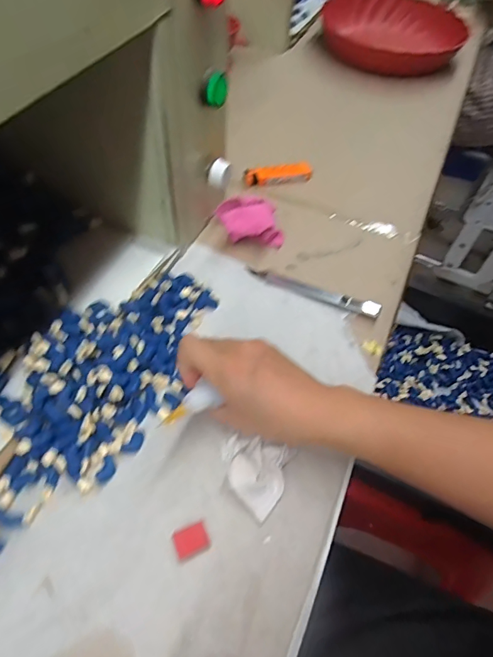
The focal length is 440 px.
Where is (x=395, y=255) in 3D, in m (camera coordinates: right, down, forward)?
(0.160, -0.078, 0.478)

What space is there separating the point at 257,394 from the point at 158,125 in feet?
0.72

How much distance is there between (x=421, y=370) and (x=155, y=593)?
1.653ft

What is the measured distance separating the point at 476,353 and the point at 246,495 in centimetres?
51.2

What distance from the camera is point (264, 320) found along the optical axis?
1.359ft

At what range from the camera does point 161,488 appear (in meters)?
0.32

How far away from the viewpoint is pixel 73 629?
273 millimetres

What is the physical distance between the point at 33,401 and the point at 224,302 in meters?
0.18

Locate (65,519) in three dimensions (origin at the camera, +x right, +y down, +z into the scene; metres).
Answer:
(-0.125, 0.133, 0.307)

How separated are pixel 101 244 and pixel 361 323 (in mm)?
265

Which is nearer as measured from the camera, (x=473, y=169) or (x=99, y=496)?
(x=99, y=496)

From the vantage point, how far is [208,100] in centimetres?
37.0

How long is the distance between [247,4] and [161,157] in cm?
51.9

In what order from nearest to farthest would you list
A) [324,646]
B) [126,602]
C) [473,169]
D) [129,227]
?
[126,602] → [324,646] → [129,227] → [473,169]

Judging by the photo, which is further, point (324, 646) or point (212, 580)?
point (324, 646)

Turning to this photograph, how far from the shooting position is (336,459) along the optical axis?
1.106 feet

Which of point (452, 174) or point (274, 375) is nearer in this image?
point (274, 375)

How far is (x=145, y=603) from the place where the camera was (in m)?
0.28

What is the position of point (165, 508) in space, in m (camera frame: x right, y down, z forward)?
(-0.057, 0.127, 0.312)

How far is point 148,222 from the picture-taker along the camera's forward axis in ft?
1.42

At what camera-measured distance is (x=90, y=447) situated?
1.068 ft

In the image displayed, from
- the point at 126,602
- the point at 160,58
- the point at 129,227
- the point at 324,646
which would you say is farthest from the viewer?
the point at 129,227

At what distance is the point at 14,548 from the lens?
295 millimetres
